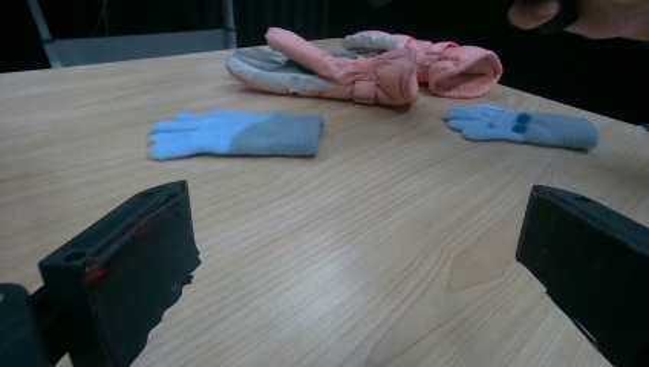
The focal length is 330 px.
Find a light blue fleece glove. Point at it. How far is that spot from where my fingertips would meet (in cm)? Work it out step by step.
Where the fingertips would meet: pixel (352, 205), depth ≈ 11.4 cm
Light blue fleece glove: pixel (225, 132), depth ≈ 26.3 cm
Forward = object depth − fingertip depth = 26.3 − 11.4 = 14.9 cm
Right of the fingertips ≈ -8.8 cm
Down from the fingertips ≈ -4.8 cm
Straight-line distance = √(forward² + right² + down²) = √(14.9² + (-8.8)² + (-4.8)²) = 18.0 cm
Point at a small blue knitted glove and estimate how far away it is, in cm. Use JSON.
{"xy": [485, 121], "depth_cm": 32.6}
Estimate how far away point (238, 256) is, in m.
0.170
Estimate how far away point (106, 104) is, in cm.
31.4
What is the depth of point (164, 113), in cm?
30.6
